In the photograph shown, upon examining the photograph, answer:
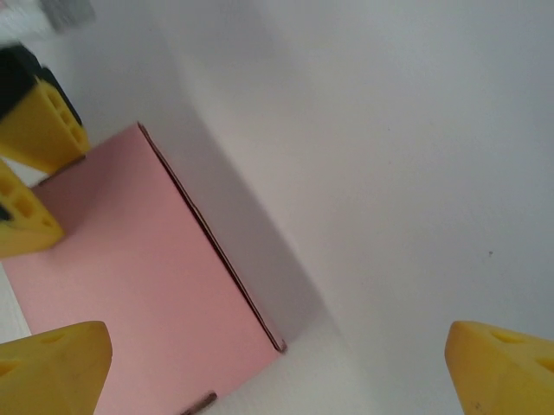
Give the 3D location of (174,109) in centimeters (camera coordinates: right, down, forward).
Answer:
(-7.5, -7.0, 24.1)

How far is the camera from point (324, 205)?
0.701ft

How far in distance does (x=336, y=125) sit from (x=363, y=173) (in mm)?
38

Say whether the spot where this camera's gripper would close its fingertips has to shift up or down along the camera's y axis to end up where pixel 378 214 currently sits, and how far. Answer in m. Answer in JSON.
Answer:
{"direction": "up", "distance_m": 0.031}

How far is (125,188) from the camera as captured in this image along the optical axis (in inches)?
7.47

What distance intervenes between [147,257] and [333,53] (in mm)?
187

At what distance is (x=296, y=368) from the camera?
190mm

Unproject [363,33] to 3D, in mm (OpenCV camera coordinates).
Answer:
(62, -127, 246)

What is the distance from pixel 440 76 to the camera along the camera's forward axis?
232 millimetres

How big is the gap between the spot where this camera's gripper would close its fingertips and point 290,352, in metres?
0.109

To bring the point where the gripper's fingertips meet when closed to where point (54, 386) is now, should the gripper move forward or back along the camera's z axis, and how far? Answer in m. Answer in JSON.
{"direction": "back", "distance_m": 0.023}

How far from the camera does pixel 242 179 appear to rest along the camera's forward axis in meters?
0.223

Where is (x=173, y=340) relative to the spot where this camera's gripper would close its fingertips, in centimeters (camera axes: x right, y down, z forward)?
(-5.4, 3.1, 7.5)

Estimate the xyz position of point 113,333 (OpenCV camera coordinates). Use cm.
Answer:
(-8.5, 6.5, 17.2)

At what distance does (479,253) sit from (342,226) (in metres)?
0.082

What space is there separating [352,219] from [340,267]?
0.102 feet

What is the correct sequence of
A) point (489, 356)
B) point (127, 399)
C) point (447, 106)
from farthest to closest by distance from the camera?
point (447, 106)
point (127, 399)
point (489, 356)

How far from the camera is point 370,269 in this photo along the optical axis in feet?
0.660

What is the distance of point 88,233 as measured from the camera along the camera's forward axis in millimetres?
184

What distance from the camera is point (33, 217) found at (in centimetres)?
15.9

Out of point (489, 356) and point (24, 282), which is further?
point (24, 282)

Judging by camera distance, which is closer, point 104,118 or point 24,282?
point 24,282

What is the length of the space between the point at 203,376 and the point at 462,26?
11.11 inches

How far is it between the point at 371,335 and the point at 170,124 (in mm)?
190

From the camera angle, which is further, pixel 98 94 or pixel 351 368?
pixel 98 94

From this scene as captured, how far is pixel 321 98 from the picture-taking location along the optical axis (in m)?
0.234

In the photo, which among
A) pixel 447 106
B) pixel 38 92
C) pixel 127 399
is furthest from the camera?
pixel 447 106
